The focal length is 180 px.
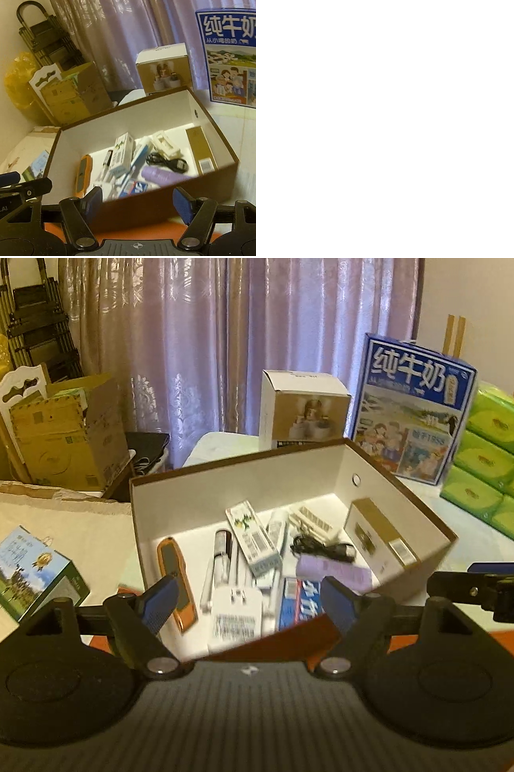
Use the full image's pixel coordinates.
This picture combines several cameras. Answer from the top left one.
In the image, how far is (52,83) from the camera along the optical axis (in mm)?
1210

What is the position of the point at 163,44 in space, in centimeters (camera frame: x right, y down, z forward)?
(26.4, -66.1, 128.1)

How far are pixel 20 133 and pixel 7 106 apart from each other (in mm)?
303

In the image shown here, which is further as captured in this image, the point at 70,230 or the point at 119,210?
the point at 119,210

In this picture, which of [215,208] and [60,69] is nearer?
[215,208]

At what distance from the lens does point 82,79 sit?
1.111m

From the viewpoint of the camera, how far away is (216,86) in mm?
465

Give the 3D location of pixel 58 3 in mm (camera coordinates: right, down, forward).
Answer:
(-735, -1331, 1447)

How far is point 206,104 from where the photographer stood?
20.08 inches

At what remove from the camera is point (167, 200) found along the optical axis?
240mm

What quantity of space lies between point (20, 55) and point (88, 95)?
844 millimetres

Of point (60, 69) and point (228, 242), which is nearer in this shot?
point (228, 242)

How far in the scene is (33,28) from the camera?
141.0 cm

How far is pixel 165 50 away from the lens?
1.448 feet

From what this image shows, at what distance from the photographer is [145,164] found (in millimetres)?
411

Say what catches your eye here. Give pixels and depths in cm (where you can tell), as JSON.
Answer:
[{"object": "tan box", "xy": [201, 149], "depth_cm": 31.3}, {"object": "purple tube", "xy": [162, 176], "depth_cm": 34.5}, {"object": "black cable", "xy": [167, 161]}, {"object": "white-and-tan box", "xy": [163, 70], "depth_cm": 42.5}, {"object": "green-and-white carton", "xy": [123, 153], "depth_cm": 39.6}, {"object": "blue milk carton", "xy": [242, 58], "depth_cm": 35.9}]

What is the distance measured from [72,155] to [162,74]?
318 millimetres

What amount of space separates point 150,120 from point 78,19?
5.284 feet
